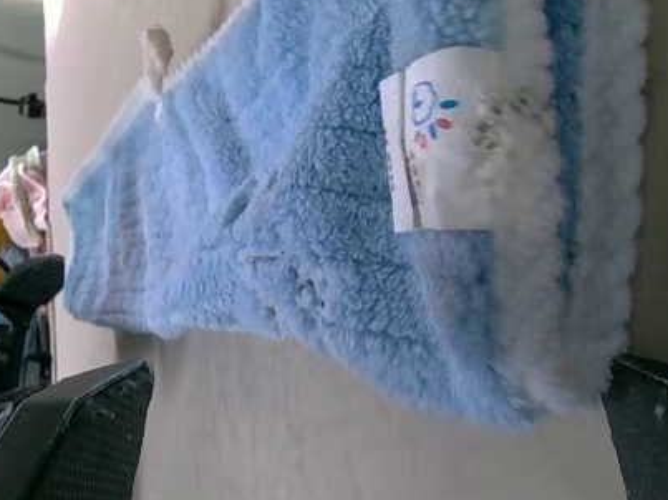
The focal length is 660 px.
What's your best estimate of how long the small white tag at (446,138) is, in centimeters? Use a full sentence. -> The actual length of the small white tag at (446,138) is close to 2.4 centimeters.
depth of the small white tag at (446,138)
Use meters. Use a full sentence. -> Along the camera's viewing axis, the small white tag at (446,138) is 0.086 meters out.
